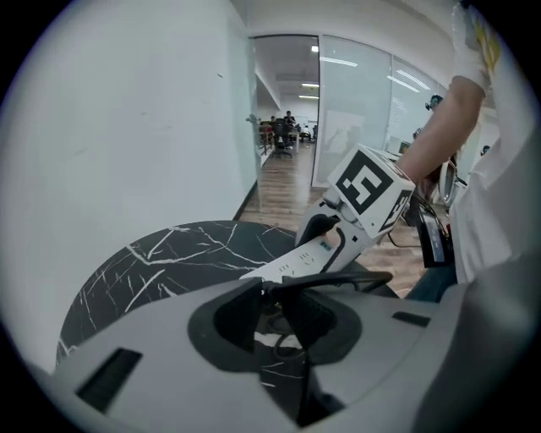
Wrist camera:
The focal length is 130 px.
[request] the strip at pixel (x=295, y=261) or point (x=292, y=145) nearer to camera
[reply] the strip at pixel (x=295, y=261)
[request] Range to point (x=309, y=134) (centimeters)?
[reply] about 358.5 cm
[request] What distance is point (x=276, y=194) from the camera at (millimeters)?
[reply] about 1864 mm
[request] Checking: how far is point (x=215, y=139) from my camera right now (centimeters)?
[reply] about 81.9 cm
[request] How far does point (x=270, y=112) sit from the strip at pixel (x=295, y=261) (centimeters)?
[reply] about 450.0 cm
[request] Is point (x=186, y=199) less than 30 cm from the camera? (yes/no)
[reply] no
